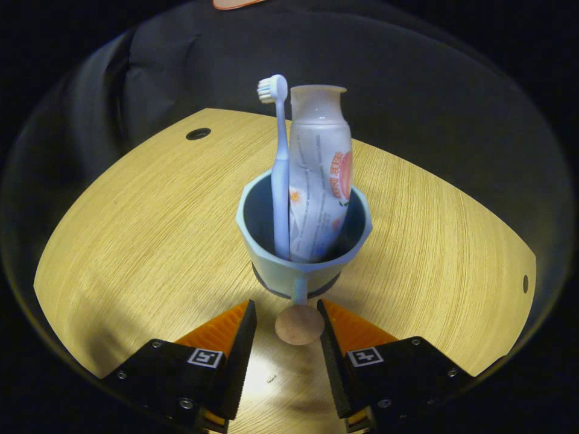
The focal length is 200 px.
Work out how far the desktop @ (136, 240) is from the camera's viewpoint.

Approximately 232 millimetres

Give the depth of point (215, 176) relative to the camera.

Approximately 306 millimetres

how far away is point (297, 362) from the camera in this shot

Approximately 148 millimetres

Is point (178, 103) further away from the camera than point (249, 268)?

Yes

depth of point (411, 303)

Approximately 191 millimetres

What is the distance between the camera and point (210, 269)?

Approximately 216 millimetres

